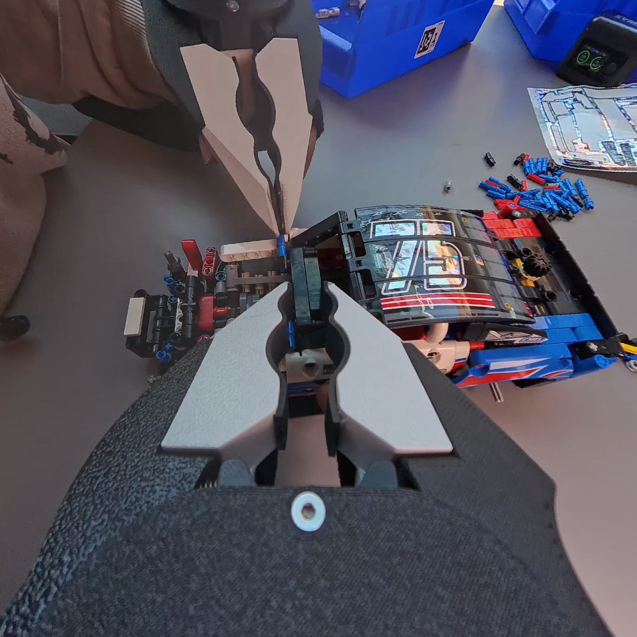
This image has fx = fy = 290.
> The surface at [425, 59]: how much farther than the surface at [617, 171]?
Compared with the surface at [617, 171], the surface at [425, 59] is farther from the lens by 7.1 cm.
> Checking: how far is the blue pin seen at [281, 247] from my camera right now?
The blue pin seen at [281, 247] appears at a camera distance of 16.4 cm.
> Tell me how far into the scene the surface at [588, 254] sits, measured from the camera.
The distance between the camera and the surface at [588, 254] comes out to 25.4 cm.
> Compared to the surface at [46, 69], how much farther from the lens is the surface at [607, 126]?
The difference in camera distance, the surface at [607, 126] minus the surface at [46, 69], is 10.1 cm.
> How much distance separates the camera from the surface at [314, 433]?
The camera sees the surface at [314, 433] at a depth of 17.1 cm.
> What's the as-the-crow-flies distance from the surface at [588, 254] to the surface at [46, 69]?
The distance of the surface at [588, 254] from the surface at [46, 69] is about 48.2 cm.
